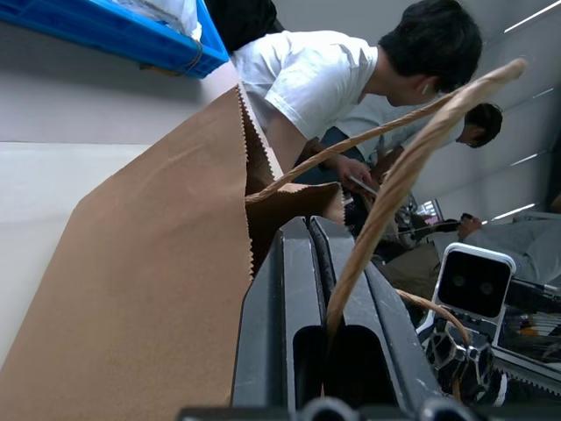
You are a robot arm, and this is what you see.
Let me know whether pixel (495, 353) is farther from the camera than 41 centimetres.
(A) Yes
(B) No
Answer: (B)
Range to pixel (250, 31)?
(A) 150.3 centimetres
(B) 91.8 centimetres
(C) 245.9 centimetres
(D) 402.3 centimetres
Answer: (B)
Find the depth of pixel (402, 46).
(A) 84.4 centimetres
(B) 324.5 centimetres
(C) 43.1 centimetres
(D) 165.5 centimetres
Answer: (A)
